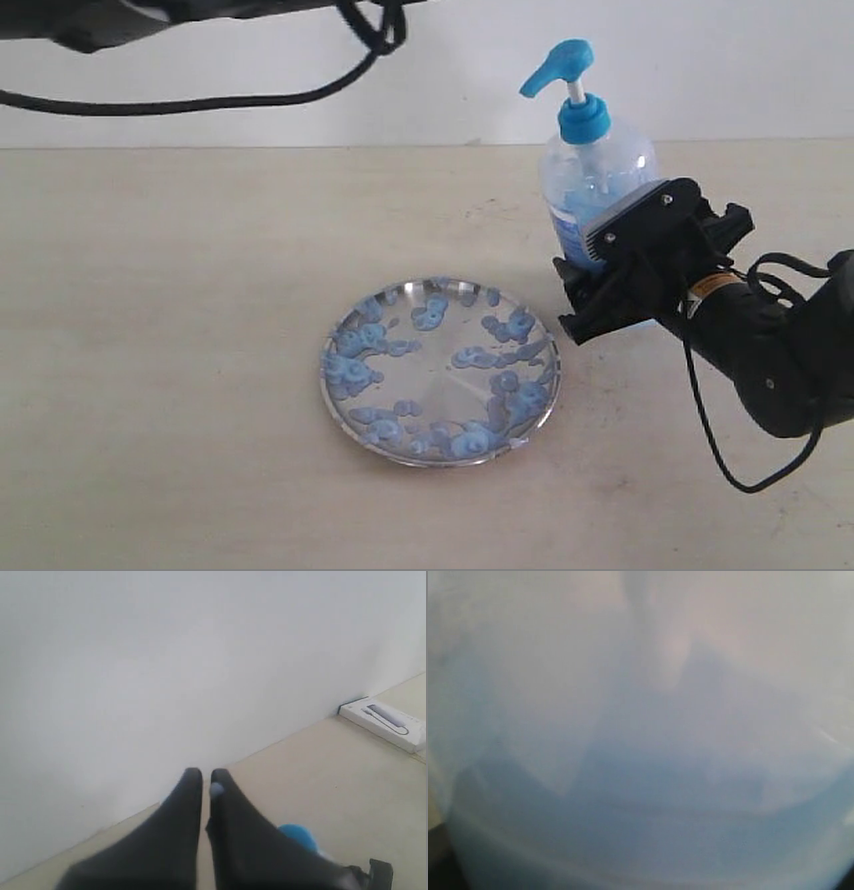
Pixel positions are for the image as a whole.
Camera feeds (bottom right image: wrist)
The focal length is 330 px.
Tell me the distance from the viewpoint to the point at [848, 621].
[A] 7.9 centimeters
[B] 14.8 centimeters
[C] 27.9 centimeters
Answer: [C]
